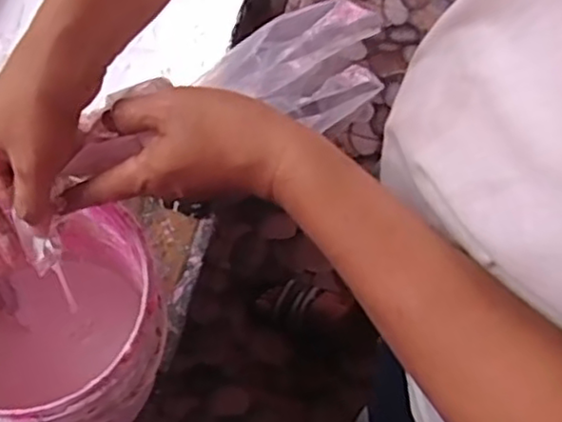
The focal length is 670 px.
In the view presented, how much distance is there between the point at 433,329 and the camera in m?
0.341

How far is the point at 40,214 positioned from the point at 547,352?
29.0 centimetres

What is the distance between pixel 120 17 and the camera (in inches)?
15.04

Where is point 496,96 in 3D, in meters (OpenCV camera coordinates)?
(0.105, -0.056, 0.360)

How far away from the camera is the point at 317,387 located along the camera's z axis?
54.25 inches

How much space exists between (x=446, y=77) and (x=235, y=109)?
12.9 cm

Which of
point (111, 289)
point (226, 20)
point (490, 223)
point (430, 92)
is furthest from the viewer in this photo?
point (226, 20)

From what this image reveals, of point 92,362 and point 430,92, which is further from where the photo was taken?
point 92,362

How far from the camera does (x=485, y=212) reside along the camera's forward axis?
0.351m

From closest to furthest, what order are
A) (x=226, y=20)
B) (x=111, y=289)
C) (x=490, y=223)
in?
1. (x=490, y=223)
2. (x=111, y=289)
3. (x=226, y=20)

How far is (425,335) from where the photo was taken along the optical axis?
343 millimetres

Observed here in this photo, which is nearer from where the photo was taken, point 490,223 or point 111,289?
point 490,223

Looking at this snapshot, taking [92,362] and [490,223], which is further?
[92,362]

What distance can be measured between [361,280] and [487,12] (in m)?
0.154

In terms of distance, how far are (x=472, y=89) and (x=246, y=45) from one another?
0.495ft

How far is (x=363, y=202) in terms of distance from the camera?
1.184ft

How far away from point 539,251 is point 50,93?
0.260m

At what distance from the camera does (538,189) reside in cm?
31.5

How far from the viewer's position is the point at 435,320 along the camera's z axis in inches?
13.47

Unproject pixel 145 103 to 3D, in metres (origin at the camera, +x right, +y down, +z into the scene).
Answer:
(-0.078, -0.061, 0.378)

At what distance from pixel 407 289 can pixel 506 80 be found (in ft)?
0.374

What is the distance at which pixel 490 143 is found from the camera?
358 millimetres

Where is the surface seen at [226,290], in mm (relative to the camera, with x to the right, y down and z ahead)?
(-116, 166, 1394)
